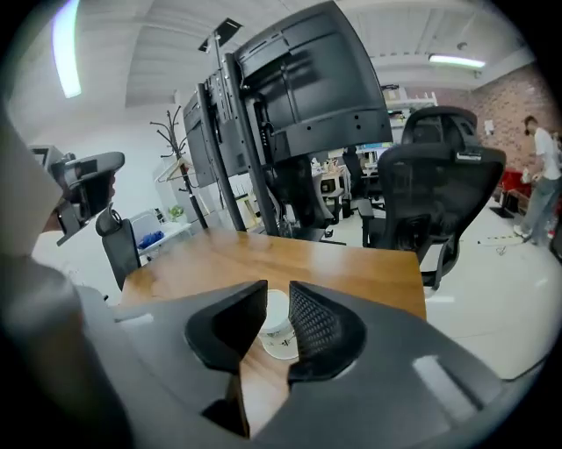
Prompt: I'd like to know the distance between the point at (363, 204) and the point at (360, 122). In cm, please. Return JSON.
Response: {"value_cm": 59.4}

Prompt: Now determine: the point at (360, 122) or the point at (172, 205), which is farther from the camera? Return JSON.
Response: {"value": "point at (172, 205)"}

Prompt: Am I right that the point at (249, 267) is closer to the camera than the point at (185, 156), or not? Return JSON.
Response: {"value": true}

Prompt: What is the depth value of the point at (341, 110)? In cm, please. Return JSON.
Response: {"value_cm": 30.4}

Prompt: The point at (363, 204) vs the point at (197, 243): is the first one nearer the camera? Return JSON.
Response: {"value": false}

